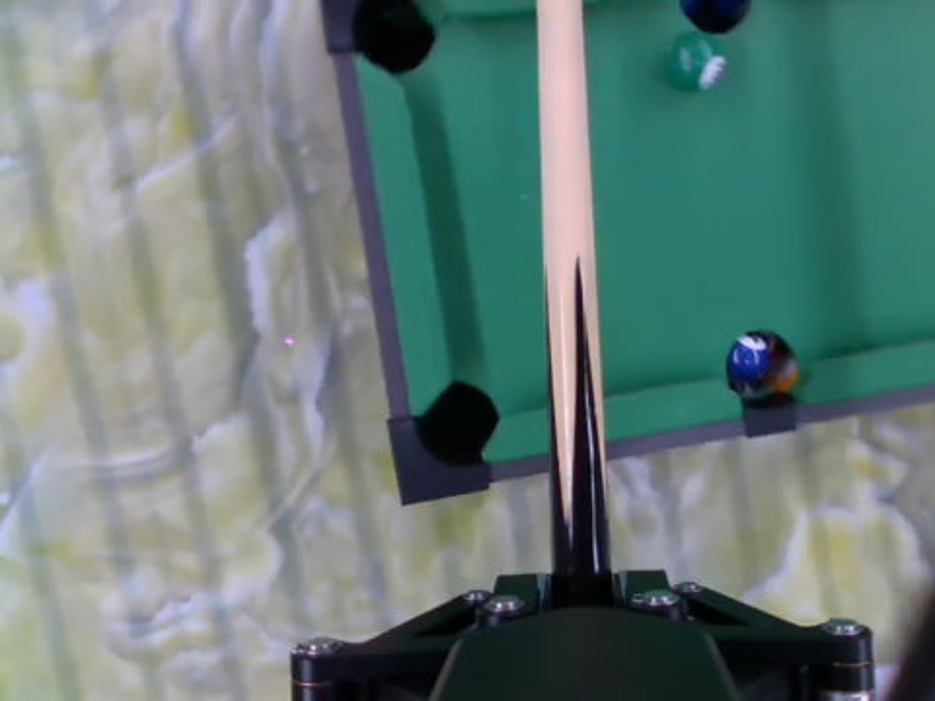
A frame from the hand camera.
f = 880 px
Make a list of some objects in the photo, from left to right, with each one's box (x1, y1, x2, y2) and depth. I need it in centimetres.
- green billiard ball: [666, 31, 727, 92], 38.2 cm
- dark blue billiard ball: [727, 333, 771, 399], 42.0 cm

